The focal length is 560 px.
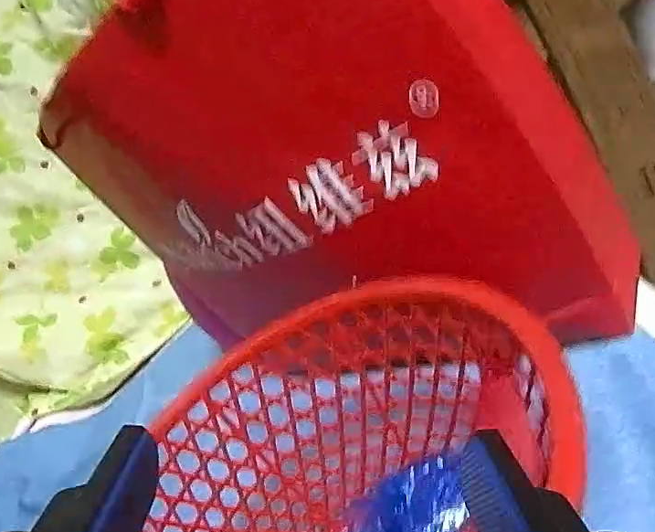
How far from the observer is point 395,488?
272 mm

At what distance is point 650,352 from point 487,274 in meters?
0.121

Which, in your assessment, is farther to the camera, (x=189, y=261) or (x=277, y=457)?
(x=189, y=261)

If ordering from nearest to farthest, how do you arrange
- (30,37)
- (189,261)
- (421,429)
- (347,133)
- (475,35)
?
(475,35), (347,133), (421,429), (189,261), (30,37)

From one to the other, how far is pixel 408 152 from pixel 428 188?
2.2 centimetres

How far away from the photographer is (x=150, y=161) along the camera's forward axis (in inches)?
11.82

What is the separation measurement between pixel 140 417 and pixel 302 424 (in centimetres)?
51.0

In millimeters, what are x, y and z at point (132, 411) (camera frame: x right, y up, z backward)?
(-292, -218, -782)

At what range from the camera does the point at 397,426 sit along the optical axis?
30.2 cm

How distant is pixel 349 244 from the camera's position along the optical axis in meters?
0.308

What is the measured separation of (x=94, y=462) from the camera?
0.736 meters

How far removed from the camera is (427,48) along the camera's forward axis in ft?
0.739

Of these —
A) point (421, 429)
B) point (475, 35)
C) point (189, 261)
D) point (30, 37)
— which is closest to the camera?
point (475, 35)

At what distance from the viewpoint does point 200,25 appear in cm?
23.5

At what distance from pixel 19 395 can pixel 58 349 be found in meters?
0.256

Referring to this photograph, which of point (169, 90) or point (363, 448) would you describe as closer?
point (169, 90)

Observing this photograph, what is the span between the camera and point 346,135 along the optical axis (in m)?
0.262

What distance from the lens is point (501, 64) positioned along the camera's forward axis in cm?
24.7

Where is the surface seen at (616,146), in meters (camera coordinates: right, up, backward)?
(0.285, 0.118, -0.490)

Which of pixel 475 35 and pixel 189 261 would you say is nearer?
pixel 475 35

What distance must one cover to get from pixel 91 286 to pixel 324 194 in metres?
0.961

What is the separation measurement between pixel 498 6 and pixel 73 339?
1.042m

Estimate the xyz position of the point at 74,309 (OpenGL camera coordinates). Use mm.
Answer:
(-533, -90, -1091)
